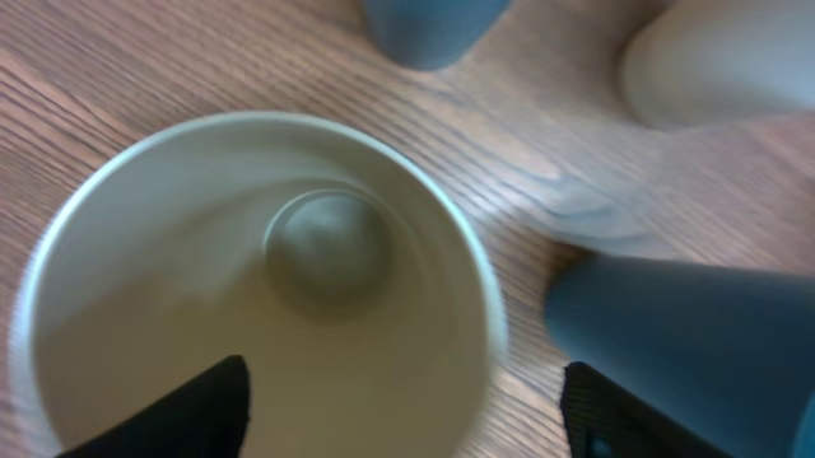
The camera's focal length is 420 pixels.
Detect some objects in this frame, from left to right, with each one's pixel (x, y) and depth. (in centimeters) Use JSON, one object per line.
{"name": "dark blue cup", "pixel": [419, 34], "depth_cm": 19.1}
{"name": "dark blue cup", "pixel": [726, 354], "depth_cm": 11.7}

